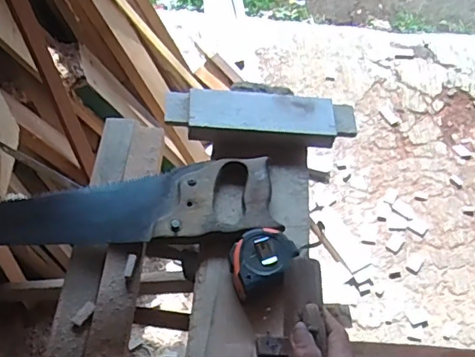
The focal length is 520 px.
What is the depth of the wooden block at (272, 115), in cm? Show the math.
Endpoints: (164, 114), (356, 123)
Actual size ~ 27.4 cm
Size in pixels = sqrt((356 - 164)**2 + (123 - 114)**2) = 192 px
Distance from the camera = focal length * actual size / size in pixels = 520 * 27.4 / 192 = 74.2 cm
